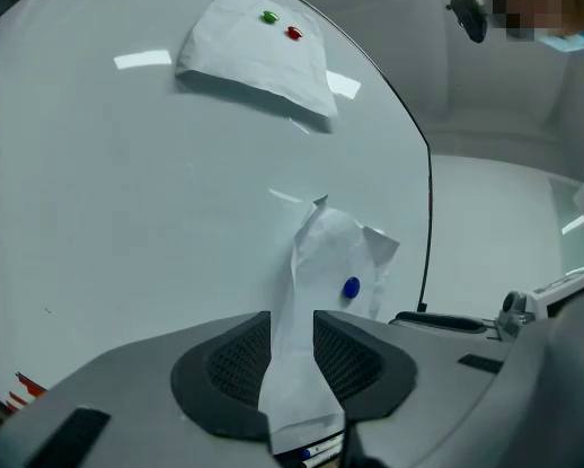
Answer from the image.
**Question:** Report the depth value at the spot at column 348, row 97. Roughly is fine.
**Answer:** 0.24 metres.

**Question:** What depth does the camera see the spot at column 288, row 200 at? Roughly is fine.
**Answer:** 0.17 metres.

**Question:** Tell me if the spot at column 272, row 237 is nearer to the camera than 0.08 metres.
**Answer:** Nope.

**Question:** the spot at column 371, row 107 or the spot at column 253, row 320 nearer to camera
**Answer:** The spot at column 253, row 320.

